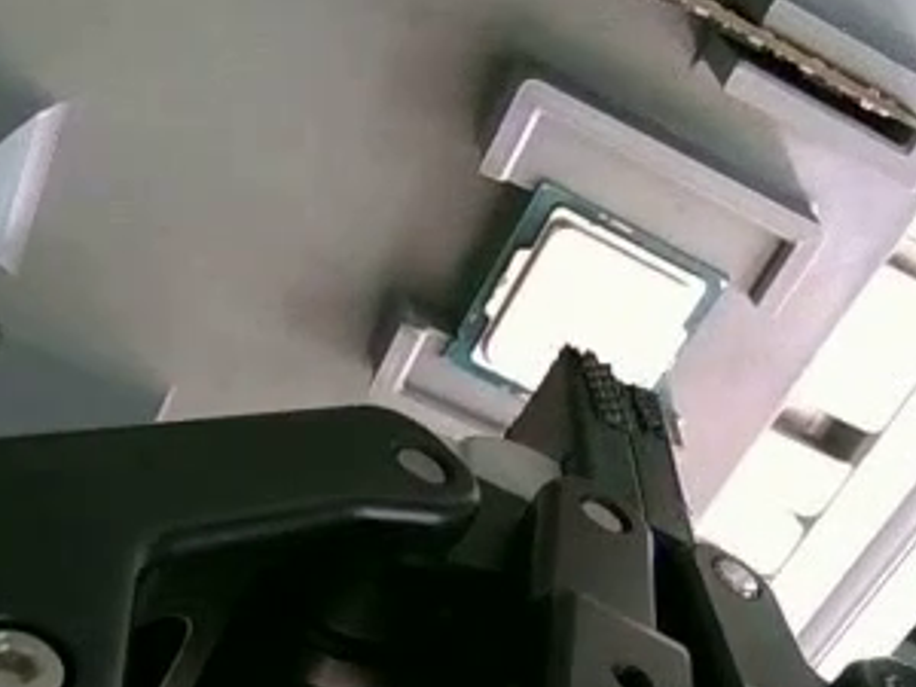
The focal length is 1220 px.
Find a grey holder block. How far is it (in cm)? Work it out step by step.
Pixel: (557, 138)
Edge pixels: (499, 121), (808, 261)
Apparent size = √((808 − 499)² + (261 − 121)²) = 339 px
Physical size ≈ 5.8 cm
Distance = focal length × physical size ÷ apparent size = 1220 × 5.8 ÷ 339 = 20.9 cm
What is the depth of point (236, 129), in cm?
20.8
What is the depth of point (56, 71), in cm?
20.3
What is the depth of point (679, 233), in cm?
20.7
